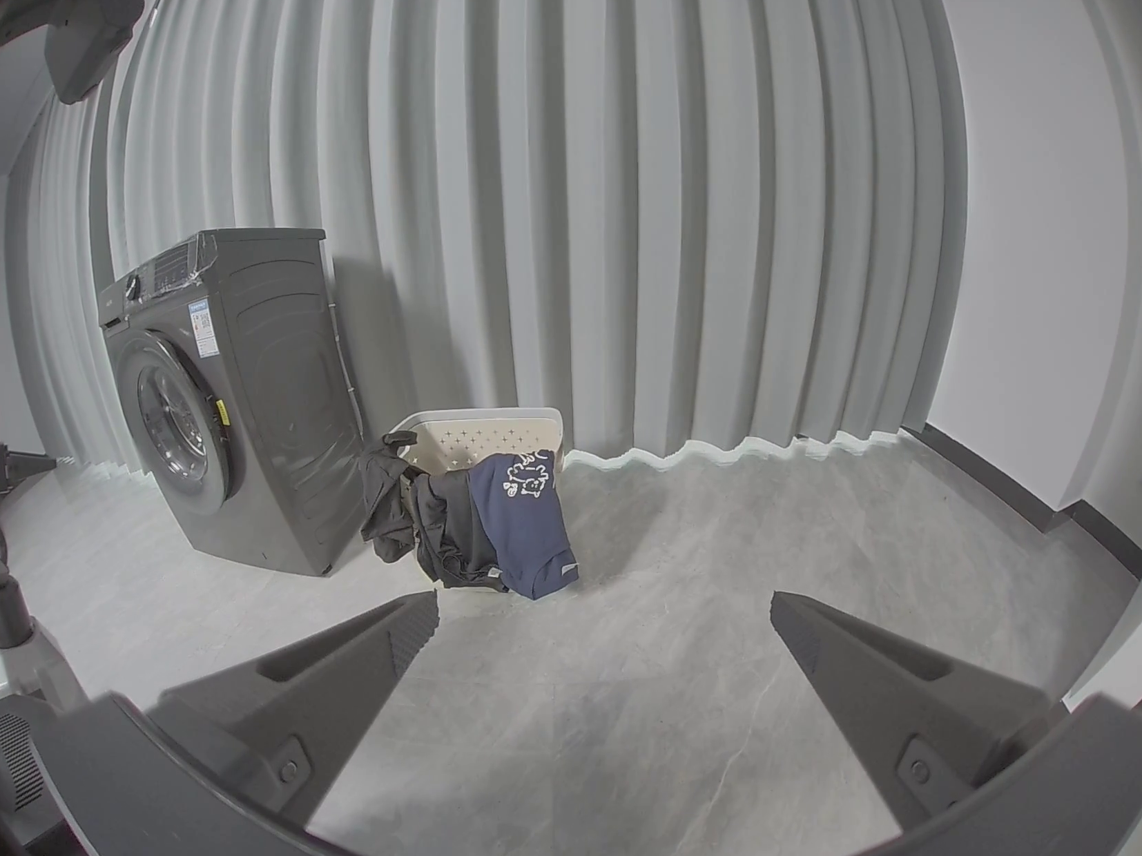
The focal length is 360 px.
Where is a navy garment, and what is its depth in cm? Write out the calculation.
Position in the image: (515, 495)
Edge pixels: (486, 532), (562, 517)
Size in pixels = √((562 − 486)² + (532 − 517)²) = 77 px
True size ≈ 13.3 cm
Distance from the camera = focal length × true size / size in pixels = 360 × 13.3 / 77 = 62.2 cm
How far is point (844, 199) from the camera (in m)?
0.92
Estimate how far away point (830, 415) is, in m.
1.22
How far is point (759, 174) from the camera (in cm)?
87.2
